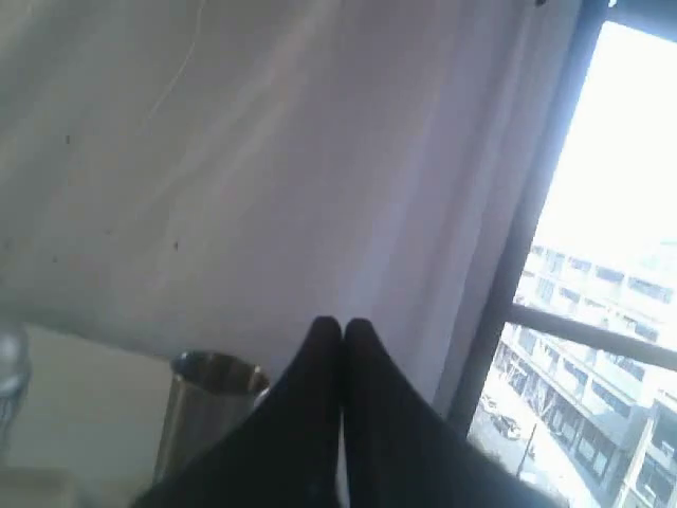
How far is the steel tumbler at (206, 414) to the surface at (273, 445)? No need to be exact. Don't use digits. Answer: Thirty-nine centimetres.
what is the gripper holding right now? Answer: it doesn't look like it's holding anything.
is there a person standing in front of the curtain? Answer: no, nobody's there
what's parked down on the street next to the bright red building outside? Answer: cars, but the building is whitish, not red
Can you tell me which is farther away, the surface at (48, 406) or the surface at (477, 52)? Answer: The surface at (477, 52).
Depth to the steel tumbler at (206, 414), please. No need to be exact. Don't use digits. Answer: Forty-three centimetres.
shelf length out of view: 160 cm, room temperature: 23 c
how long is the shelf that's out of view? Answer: the shelf is 160 cm long.
